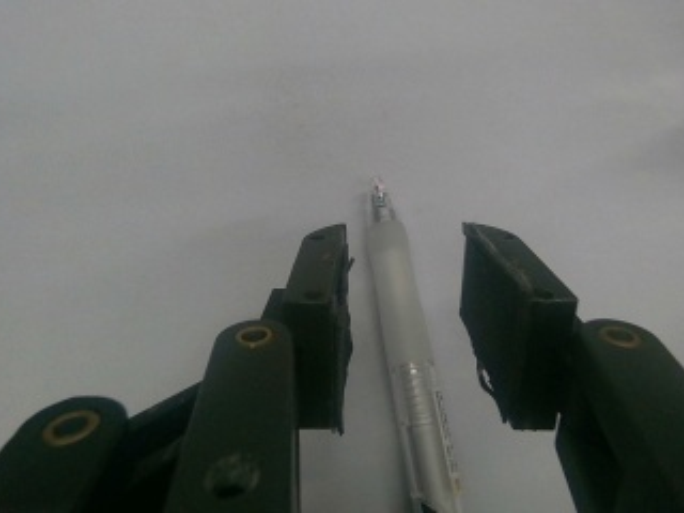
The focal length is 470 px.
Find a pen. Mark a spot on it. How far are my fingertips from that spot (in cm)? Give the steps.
Where the fingertips would meet: pixel (400, 264), depth: about 11.2 cm
Pen: pixel (432, 475), depth: about 11.1 cm
Ahead = object depth - fingertip depth = 11.1 - 11.2 = -0.1 cm
Right of the fingertips: about 0.8 cm
Down from the fingertips: about 5.1 cm
Straight-line distance = sqrt(ahead^2 + right^2 + down^2) = sqrt((-0.1)^2 + 0.8^2 + 5.1^2) = 5.2 cm
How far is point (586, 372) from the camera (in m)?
0.07
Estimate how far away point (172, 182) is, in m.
0.14
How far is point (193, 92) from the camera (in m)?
0.15
